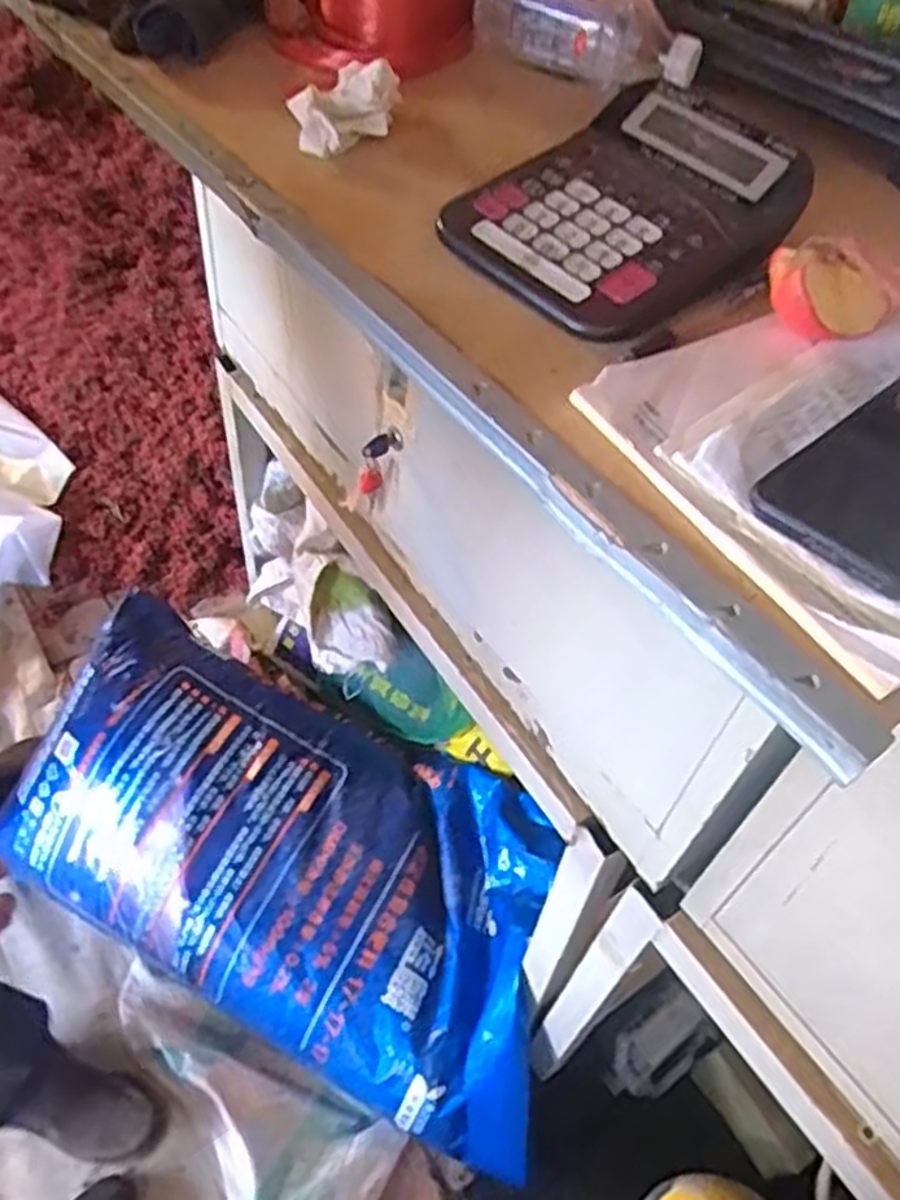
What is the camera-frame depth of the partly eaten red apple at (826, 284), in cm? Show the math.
Opposite edges: (768, 290), (899, 291)
Actual size across the line of sight ≈ 6.6 cm
Size in the image = sqrt((899 - 768)^2 + (291 - 290)^2) = 131 px
Focal length ≈ 880 px
Distance from the camera = focal length * actual size / size in the image = 880 * 6.6 / 131 = 44.3 cm
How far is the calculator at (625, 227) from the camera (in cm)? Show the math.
Opposite edges: (438, 232), (813, 170)
Actual size across the line of sight ≈ 20.7 cm
Size in the image = sqrt((813 - 438)^2 + (232 - 170)^2) = 380 px
Distance from the camera = focal length * actual size / size in the image = 880 * 20.7 / 380 = 47.9 cm
